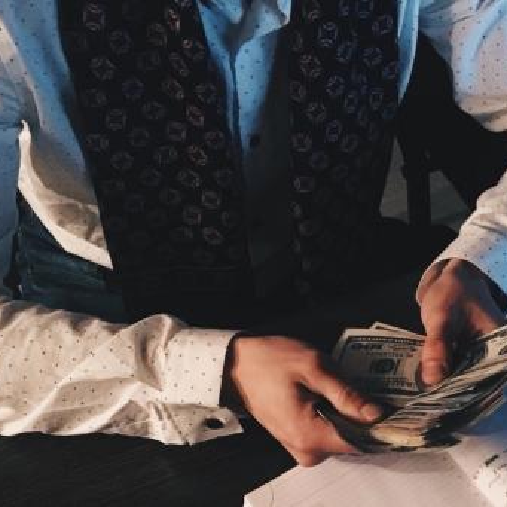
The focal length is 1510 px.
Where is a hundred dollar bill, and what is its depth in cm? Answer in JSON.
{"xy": [381, 362], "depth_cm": 106.0}
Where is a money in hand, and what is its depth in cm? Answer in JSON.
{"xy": [421, 402], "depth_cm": 95.3}
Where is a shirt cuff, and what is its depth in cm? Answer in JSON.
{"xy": [488, 262], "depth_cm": 114.0}
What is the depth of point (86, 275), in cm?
131.3
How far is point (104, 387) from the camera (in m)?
1.071
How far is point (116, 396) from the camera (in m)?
1.067
